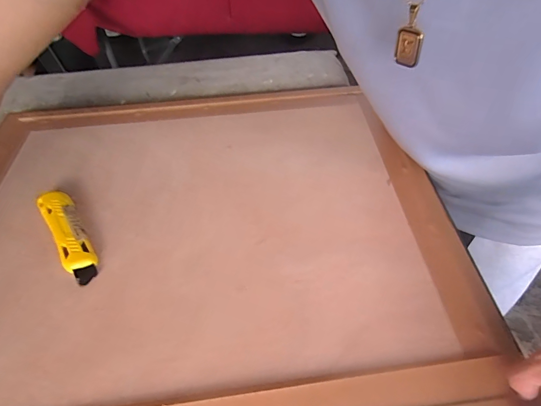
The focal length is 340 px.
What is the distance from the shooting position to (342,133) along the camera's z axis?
50.7cm

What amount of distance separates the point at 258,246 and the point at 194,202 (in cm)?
10.6

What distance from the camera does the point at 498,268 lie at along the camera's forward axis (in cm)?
50.1

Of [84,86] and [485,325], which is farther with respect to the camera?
[84,86]

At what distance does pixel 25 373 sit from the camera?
318 millimetres

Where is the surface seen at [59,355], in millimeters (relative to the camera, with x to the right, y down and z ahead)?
(-190, 139, 323)

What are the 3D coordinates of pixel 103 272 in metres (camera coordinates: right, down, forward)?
(-0.176, 0.075, 0.380)

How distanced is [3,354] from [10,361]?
0.037 feet

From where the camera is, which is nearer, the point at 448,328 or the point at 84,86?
the point at 448,328

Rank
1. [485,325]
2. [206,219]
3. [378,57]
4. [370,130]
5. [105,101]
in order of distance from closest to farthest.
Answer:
[378,57]
[485,325]
[206,219]
[370,130]
[105,101]

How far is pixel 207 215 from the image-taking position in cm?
41.8

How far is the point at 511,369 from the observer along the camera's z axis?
0.831ft

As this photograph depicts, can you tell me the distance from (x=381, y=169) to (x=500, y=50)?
0.916 feet

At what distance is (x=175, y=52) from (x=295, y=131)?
115.3 centimetres

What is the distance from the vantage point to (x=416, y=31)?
16.5 cm

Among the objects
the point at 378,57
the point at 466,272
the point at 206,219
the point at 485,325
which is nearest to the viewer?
the point at 378,57

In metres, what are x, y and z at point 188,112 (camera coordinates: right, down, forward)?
(-0.132, -0.149, 0.590)

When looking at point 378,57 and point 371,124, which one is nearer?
point 378,57

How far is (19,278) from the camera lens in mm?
390

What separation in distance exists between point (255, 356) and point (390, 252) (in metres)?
0.18

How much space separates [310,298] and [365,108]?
13.23 inches

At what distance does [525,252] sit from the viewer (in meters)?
0.48

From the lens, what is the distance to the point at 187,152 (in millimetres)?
498
